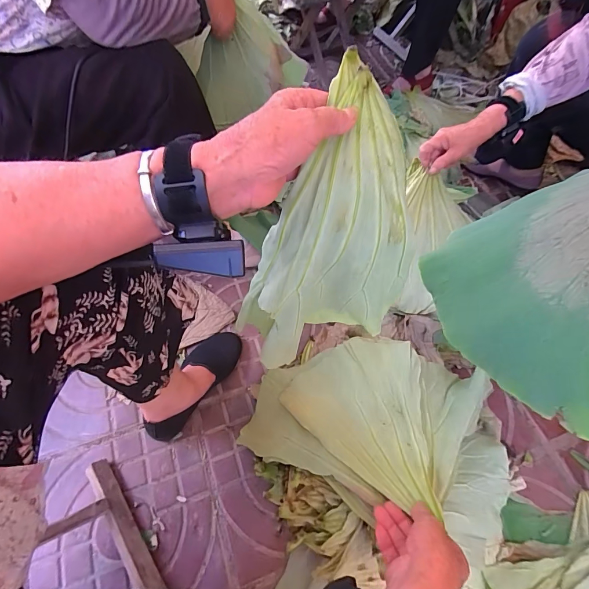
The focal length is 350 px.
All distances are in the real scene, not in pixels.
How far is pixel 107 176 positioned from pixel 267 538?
0.616 m

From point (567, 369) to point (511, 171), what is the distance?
834 mm

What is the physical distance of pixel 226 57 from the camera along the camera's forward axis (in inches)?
31.90

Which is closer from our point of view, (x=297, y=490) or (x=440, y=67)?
(x=297, y=490)

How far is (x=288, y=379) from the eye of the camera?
623 millimetres

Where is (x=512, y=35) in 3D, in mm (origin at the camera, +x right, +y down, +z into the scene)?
(729, -868, 1182)

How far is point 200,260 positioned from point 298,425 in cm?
36.0

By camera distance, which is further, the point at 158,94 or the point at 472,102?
the point at 472,102

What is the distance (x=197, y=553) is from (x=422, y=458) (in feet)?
1.331

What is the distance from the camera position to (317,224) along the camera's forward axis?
318mm

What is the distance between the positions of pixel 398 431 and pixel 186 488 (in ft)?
1.297

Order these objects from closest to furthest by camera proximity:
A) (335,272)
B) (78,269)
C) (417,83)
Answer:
(78,269) < (335,272) < (417,83)

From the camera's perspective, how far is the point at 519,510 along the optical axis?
621mm

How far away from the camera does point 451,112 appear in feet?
3.460

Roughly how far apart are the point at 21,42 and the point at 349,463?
75.8cm

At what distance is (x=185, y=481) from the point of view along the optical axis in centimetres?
64.2

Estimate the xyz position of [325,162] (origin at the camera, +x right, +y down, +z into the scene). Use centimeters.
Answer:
(2.6, -11.2, 29.9)

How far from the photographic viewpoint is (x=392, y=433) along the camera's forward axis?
0.515 metres

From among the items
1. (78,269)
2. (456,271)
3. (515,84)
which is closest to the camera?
(78,269)

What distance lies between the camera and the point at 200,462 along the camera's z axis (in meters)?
0.656

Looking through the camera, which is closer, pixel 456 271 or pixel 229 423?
pixel 456 271

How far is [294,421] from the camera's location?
1.820 ft

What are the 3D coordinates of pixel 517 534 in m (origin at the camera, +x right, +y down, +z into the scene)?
(0.380, 0.409, 0.603)
